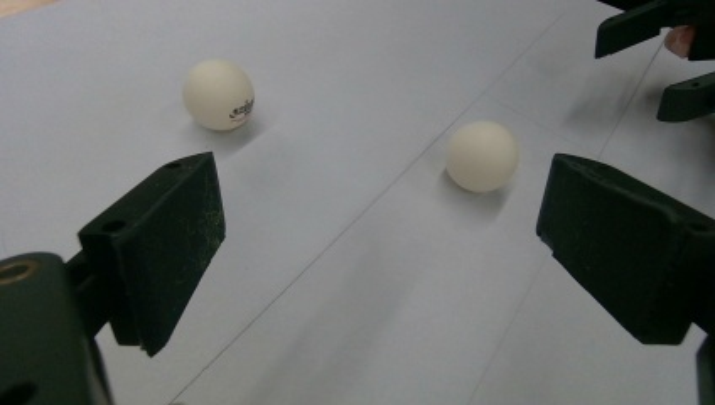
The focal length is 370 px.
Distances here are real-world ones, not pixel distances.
spatial distance pixel (327,34) to pixel (346,368):
257 mm
more distant of pixel (327,34) / pixel (489,130):
Pixel (327,34)
pixel (489,130) to pixel (410,225) straight line:
66 mm
pixel (432,223) camera distance:
204 mm
depth to pixel (668,299):
65 mm
dist pixel (599,91) to pixel (432,223):
214 mm
pixel (599,91) distance from viewpoint:
302 mm
pixel (410,225) camera range:
201 mm
